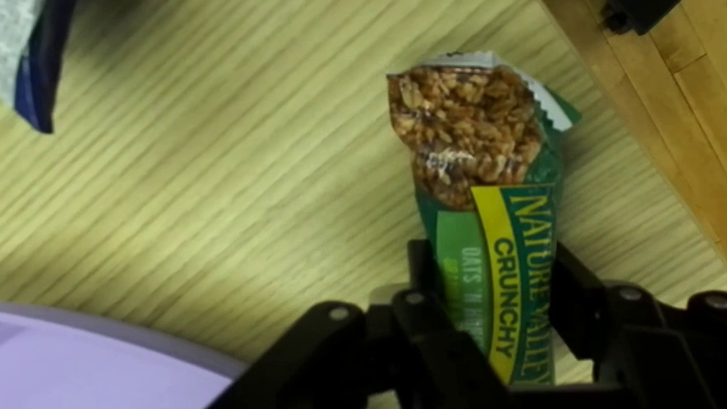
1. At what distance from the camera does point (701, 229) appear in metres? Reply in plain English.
I'd estimate 0.160 m.
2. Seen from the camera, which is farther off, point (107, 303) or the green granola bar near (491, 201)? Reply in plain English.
That would be point (107, 303).
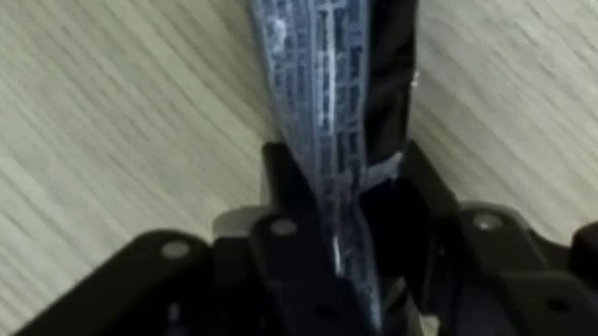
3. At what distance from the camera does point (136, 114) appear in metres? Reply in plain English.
I'd estimate 0.170 m.
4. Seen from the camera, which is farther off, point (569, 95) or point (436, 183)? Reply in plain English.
That would be point (569, 95).
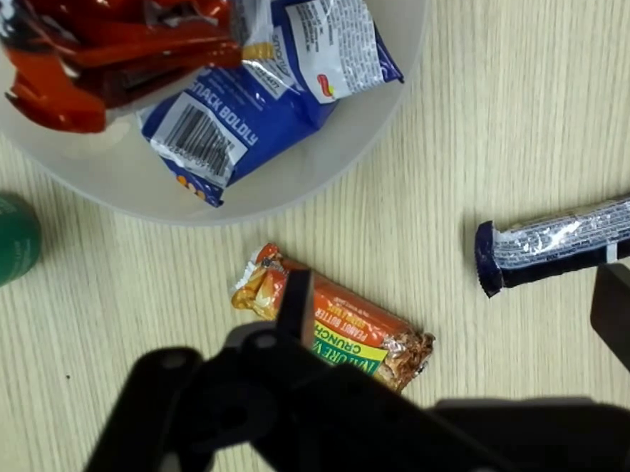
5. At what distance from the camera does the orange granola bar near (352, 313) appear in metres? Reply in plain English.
I'd estimate 0.310 m.
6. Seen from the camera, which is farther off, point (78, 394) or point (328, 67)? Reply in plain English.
That would be point (78, 394).
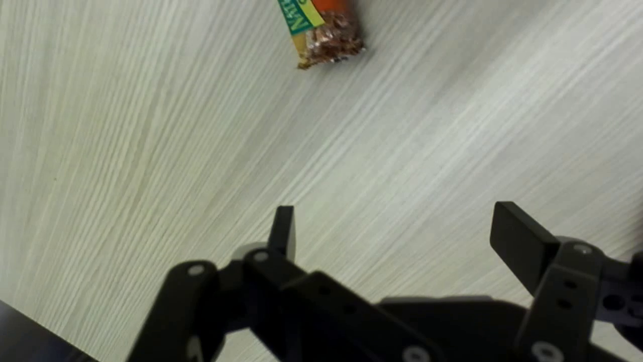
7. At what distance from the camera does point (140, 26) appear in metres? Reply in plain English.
I'd estimate 0.290 m.
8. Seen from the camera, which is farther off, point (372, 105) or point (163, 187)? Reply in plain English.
That would be point (163, 187).
